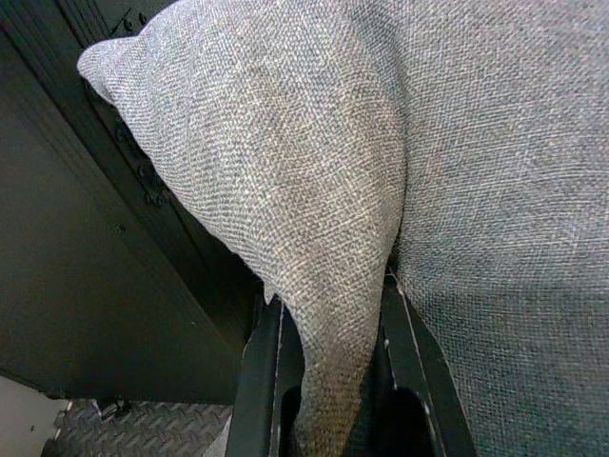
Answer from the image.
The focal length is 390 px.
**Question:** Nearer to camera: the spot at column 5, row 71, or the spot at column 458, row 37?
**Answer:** The spot at column 458, row 37.

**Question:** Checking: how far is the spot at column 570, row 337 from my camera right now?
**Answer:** 75 millimeters.

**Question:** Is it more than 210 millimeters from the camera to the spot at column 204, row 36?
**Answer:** No.

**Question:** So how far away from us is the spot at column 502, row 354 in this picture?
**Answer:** 82 millimeters.

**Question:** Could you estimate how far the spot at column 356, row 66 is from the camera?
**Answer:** 81 millimeters.

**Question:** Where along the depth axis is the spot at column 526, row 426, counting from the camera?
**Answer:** 78 millimeters.

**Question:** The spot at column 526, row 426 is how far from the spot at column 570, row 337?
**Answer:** 20 millimeters.

